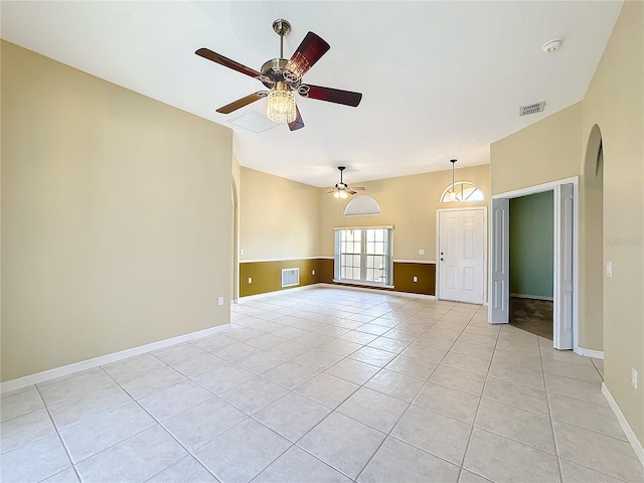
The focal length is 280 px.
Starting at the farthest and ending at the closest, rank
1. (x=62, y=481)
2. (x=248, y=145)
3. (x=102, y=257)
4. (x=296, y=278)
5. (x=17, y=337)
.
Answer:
(x=296, y=278) → (x=248, y=145) → (x=102, y=257) → (x=17, y=337) → (x=62, y=481)

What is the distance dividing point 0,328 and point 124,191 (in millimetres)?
1623

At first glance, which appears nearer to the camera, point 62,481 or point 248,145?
point 62,481

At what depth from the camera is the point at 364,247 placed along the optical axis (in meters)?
7.85

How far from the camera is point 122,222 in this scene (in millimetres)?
3160

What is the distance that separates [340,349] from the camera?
3.49 metres

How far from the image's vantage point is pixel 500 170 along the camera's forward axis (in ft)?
14.9

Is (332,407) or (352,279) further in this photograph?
(352,279)

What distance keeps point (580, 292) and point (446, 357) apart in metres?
1.82

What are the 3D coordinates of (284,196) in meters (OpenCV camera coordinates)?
(-1.01, -1.20, 7.42)

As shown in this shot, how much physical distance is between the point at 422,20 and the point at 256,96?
4.63 feet

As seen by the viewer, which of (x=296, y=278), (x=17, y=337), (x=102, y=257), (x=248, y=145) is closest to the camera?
(x=17, y=337)

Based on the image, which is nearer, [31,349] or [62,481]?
[62,481]

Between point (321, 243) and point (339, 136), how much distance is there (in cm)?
455

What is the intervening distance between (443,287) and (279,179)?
4.86 m

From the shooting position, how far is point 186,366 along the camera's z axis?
9.78ft

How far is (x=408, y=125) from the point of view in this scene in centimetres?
401

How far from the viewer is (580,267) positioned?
11.0ft

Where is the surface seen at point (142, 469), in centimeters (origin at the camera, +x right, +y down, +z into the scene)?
(-106, 134, 163)

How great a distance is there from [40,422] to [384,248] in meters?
6.72

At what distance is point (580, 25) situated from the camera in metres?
2.14

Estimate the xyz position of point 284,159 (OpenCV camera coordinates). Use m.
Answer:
(-0.78, -1.70, 5.75)

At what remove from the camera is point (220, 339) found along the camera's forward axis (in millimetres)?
3840
